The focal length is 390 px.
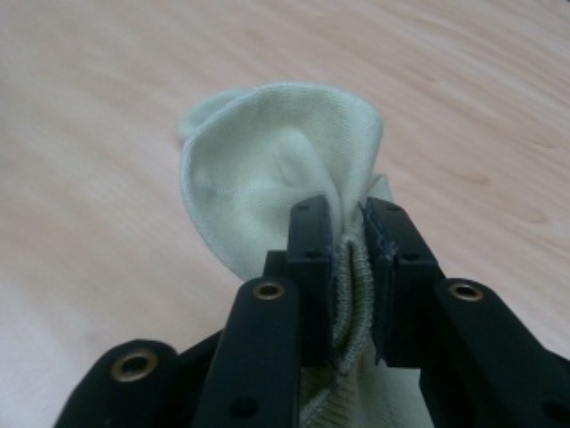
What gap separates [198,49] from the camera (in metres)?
0.299

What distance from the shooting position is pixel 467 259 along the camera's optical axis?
0.224 m

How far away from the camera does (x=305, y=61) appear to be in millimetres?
298

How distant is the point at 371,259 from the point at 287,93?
5.5 centimetres

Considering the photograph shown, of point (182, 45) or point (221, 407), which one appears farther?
point (182, 45)

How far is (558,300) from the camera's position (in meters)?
0.214

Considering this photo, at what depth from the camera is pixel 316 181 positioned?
0.342 feet

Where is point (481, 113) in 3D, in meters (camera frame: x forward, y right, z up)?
(0.281, 0.147, 0.075)

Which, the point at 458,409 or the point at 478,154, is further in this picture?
the point at 478,154

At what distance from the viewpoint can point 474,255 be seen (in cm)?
22.5

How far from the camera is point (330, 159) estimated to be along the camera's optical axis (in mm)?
109

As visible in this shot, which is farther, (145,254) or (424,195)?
(424,195)

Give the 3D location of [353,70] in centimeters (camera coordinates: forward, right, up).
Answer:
(29.5, 5.3, 11.0)

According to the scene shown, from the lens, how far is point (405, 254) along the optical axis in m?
0.077

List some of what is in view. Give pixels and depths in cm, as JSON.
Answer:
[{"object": "fabric", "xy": [275, 170], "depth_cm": 11.0}]

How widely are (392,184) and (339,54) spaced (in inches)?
4.88

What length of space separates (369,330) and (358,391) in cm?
1.3

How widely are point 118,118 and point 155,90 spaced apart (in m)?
0.034
